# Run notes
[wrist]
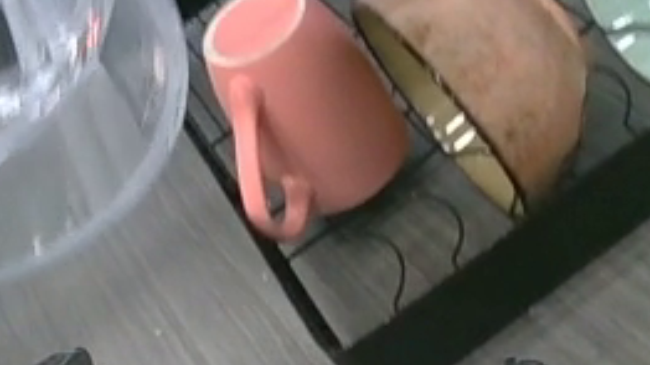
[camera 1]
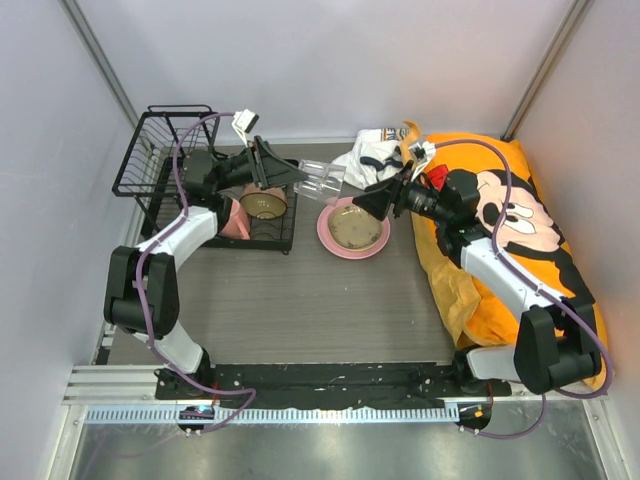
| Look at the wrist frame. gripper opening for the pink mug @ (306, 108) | 8.1 cm |
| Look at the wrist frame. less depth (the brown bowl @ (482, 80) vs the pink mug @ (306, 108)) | the brown bowl |
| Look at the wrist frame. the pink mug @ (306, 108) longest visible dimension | 12.3 cm |
